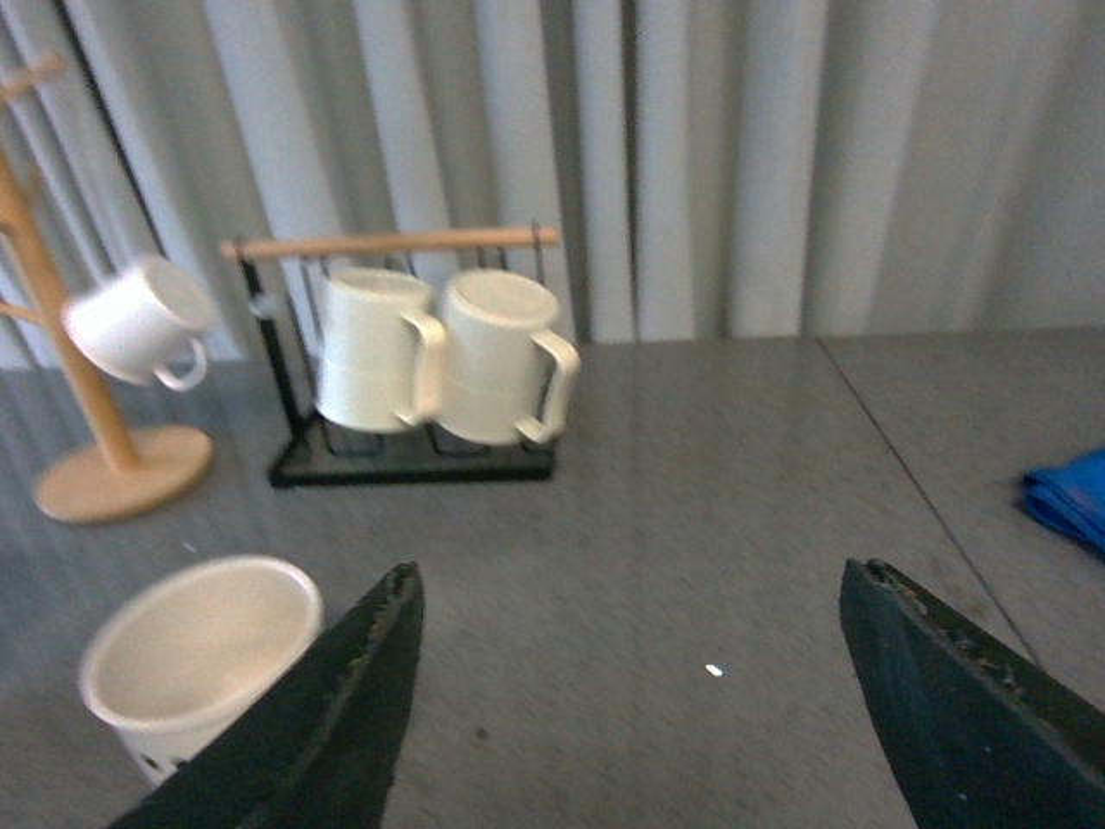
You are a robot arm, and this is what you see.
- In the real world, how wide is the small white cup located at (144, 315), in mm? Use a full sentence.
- In reality, the small white cup located at (144, 315) is 91 mm wide.
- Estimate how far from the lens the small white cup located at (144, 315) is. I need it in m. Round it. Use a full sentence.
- The camera is separated from the small white cup located at (144, 315) by 0.48 m.
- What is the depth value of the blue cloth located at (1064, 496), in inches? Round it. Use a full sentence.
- The range from the camera to the blue cloth located at (1064, 496) is 17 in.
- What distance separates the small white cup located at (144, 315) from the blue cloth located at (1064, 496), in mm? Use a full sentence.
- Measured point to point, the small white cup located at (144, 315) and the blue cloth located at (1064, 496) are 631 mm apart.
